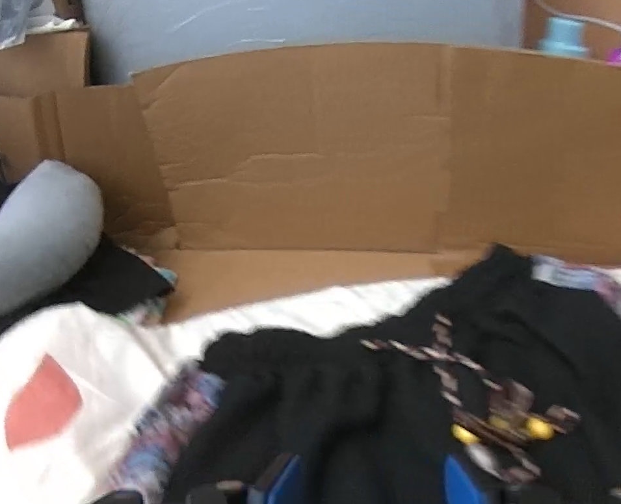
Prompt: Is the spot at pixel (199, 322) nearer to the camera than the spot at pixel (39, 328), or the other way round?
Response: That would be the spot at pixel (39, 328).

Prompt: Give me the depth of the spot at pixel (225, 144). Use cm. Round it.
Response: Maybe 50 cm.

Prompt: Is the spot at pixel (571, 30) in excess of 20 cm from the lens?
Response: yes

